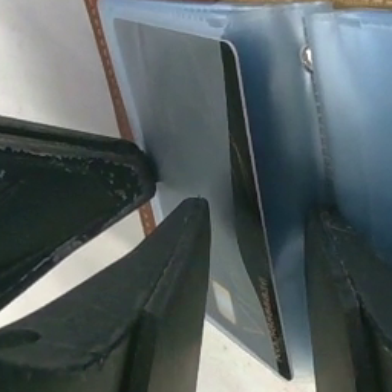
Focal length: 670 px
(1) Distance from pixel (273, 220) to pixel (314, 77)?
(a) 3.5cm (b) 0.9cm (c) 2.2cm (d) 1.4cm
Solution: a
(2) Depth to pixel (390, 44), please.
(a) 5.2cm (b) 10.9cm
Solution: b
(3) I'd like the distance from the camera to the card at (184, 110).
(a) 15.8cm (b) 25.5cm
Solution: a
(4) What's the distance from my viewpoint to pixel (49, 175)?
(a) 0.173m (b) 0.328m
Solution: a
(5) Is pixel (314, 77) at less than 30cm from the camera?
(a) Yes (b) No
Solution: a
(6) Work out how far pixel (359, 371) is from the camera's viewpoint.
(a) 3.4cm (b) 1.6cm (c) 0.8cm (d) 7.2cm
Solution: d
